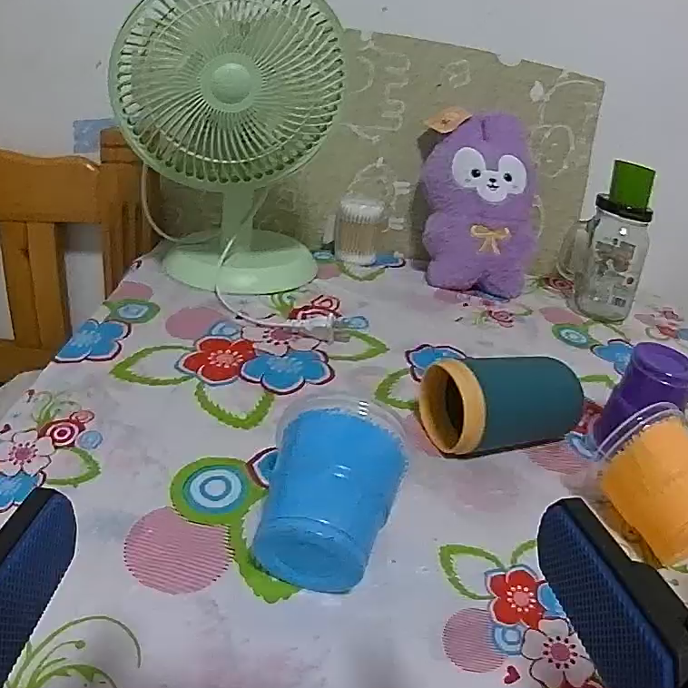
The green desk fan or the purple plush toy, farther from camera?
the purple plush toy
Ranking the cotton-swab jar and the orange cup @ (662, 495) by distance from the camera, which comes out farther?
the cotton-swab jar
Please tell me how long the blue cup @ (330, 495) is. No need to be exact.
4 in
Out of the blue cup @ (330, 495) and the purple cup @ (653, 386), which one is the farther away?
the purple cup
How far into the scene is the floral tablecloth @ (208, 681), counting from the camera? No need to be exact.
8 in
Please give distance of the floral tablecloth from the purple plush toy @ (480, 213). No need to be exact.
21 in
